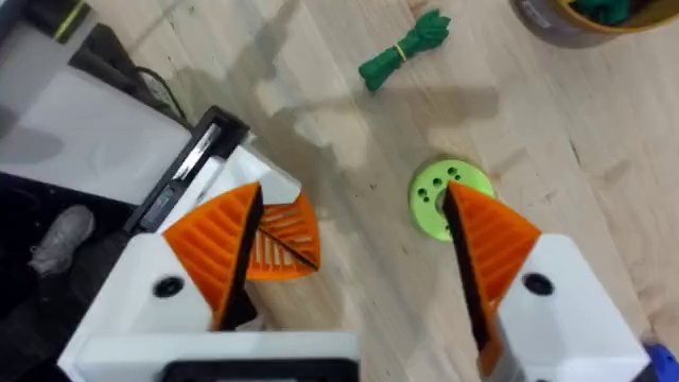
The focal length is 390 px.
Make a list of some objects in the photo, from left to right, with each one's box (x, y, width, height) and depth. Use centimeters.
green bundle: [359, 10, 92, 81]; 37.6 cm
lime green disc: [410, 159, 84, 83]; 41.9 cm

